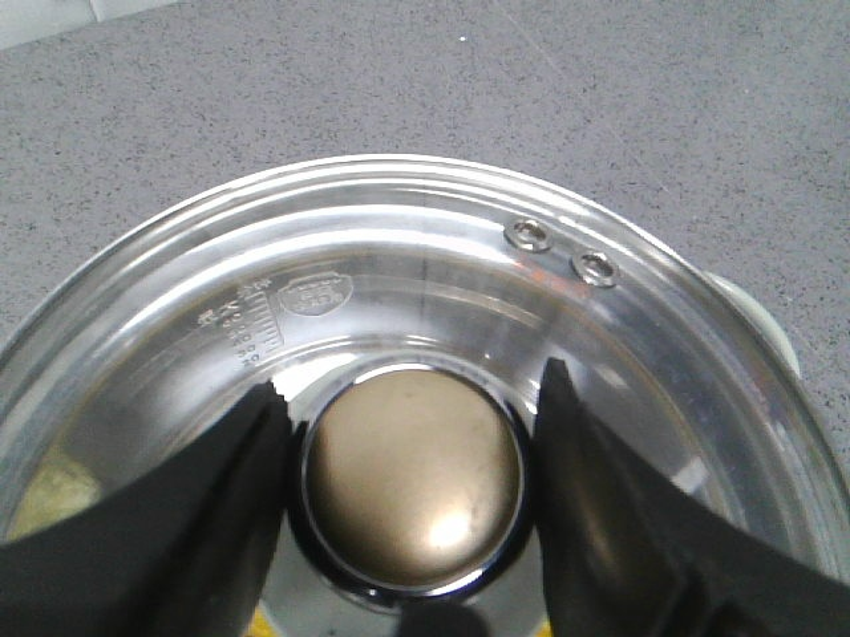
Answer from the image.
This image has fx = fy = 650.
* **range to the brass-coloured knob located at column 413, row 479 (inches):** 4.1
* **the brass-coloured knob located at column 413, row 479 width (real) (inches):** 1.4
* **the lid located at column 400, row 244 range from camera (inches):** 6.4
